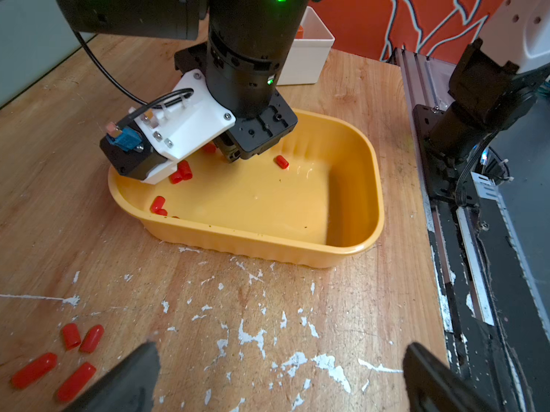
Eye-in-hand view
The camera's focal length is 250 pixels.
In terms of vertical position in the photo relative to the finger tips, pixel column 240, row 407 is further down.
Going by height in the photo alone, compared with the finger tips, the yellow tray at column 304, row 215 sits higher.
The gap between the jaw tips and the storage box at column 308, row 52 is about 41.7 centimeters.
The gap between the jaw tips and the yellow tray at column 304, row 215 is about 20.6 centimeters.
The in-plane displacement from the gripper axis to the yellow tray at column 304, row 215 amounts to 3.2 centimeters to the right and 4.6 centimeters down.
